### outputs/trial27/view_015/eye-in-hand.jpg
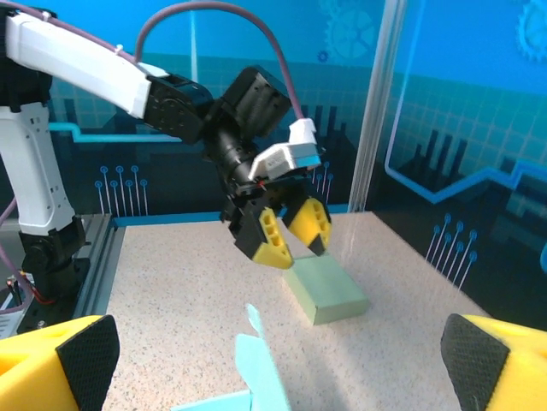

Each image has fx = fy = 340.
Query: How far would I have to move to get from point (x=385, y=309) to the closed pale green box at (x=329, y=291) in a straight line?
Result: Between point (x=385, y=309) and the closed pale green box at (x=329, y=291), the distance is 0.124 metres.
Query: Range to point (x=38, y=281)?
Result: Measured from the camera, point (x=38, y=281) is 0.551 metres away.
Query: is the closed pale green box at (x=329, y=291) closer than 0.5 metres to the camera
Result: No.
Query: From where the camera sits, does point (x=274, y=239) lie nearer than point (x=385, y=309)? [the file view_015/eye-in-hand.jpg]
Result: Yes.
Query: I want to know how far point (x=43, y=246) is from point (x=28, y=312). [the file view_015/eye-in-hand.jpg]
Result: Between point (x=43, y=246) and point (x=28, y=312), the distance is 0.125 metres.
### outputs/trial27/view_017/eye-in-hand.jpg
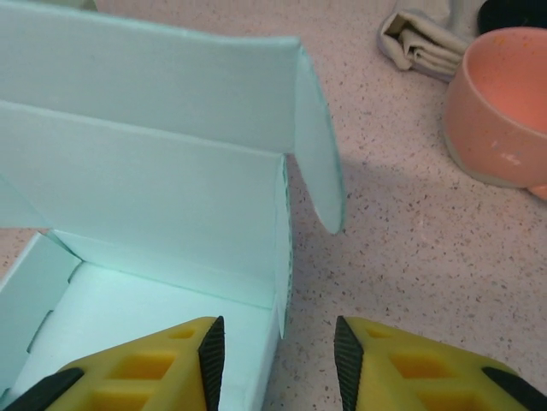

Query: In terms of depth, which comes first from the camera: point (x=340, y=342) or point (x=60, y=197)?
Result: Between point (x=340, y=342) and point (x=60, y=197), the lens is nearest to point (x=340, y=342).
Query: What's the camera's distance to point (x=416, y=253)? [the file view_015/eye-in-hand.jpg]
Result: The range from the camera to point (x=416, y=253) is 0.831 metres.
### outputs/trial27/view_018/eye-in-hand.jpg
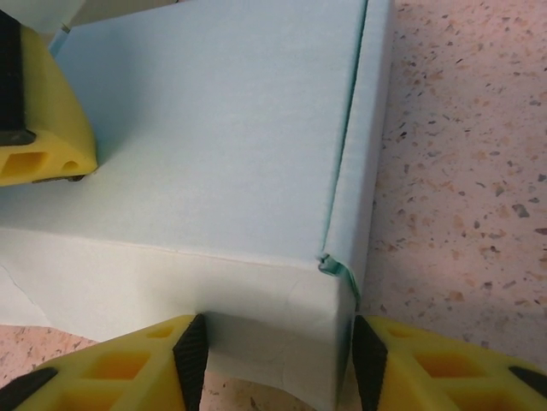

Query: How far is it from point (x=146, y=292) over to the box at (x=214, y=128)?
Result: distance from point (x=146, y=292) to the box at (x=214, y=128) is roughly 0.051 metres
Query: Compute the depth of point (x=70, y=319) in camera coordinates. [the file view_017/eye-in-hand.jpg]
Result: Looking through the camera, point (x=70, y=319) is about 0.211 metres away.
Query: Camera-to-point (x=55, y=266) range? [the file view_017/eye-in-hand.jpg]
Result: The estimated depth of point (x=55, y=266) from the camera is 0.209 metres.
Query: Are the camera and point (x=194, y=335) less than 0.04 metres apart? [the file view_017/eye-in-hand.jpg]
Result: No.
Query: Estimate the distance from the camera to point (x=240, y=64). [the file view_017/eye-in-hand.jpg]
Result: The distance between the lens and point (x=240, y=64) is 0.073 metres.
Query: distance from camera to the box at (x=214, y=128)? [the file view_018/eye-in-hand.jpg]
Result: Looking through the camera, the box at (x=214, y=128) is about 0.097 metres away.
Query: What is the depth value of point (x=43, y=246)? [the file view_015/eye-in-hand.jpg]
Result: The depth of point (x=43, y=246) is 0.521 metres.
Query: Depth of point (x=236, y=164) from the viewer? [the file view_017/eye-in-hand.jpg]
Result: Seen from the camera, point (x=236, y=164) lies at a depth of 0.106 metres.
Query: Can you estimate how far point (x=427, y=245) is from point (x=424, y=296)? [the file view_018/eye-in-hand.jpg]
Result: Going straight from point (x=424, y=296) to point (x=427, y=245) covers 0.016 metres.
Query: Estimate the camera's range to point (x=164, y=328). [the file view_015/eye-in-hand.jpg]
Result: As far as I can tell, point (x=164, y=328) is 0.557 metres from the camera.
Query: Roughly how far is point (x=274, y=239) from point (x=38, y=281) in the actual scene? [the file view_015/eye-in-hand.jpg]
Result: The distance of point (x=274, y=239) from point (x=38, y=281) is about 0.453 metres.
